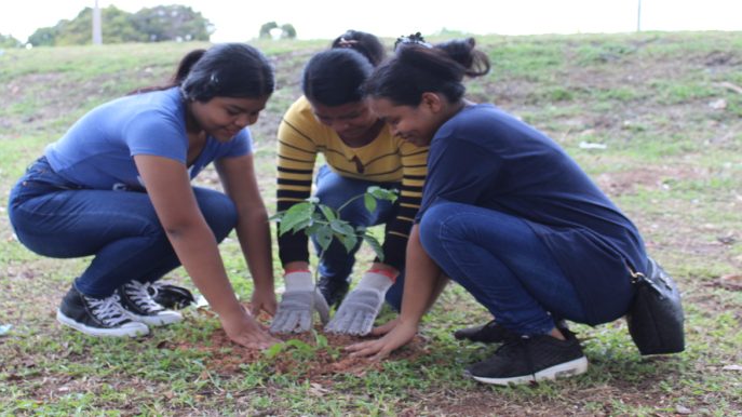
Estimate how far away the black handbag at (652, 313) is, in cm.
250.2
